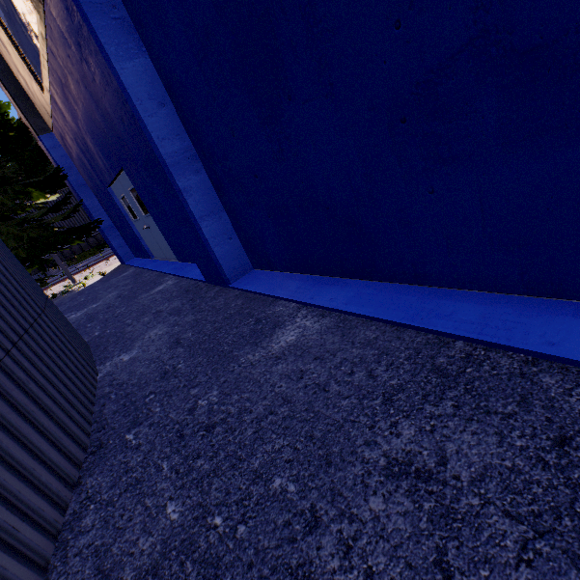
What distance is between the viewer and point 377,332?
2407mm

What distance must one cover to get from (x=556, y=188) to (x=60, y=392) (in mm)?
3867

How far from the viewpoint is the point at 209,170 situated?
14.0ft

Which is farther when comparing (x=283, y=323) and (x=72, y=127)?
(x=72, y=127)

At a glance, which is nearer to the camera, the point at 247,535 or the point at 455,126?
the point at 247,535

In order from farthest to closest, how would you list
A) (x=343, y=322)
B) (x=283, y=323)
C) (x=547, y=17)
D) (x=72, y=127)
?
(x=72, y=127)
(x=283, y=323)
(x=343, y=322)
(x=547, y=17)

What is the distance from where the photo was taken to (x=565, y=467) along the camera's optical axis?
120 cm

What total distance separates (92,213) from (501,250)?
13678 millimetres

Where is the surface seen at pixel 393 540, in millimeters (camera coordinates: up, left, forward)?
(-1004, -414, 1216)

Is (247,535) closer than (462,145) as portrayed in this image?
Yes

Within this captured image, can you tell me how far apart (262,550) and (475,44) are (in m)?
2.63

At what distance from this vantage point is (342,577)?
46.4 inches

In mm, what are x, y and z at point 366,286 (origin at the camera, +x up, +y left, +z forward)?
(36, -754, 3035)

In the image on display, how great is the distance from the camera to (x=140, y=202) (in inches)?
323

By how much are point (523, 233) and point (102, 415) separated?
3.72m

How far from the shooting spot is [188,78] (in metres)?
3.48

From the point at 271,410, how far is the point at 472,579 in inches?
52.2

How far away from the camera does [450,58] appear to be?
5.46ft

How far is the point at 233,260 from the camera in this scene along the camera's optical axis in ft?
15.6

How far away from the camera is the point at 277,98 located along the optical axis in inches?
106

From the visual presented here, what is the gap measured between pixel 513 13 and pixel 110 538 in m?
3.36

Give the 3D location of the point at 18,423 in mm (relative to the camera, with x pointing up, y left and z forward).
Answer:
(-895, 1817, 2076)

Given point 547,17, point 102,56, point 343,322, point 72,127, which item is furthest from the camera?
point 72,127
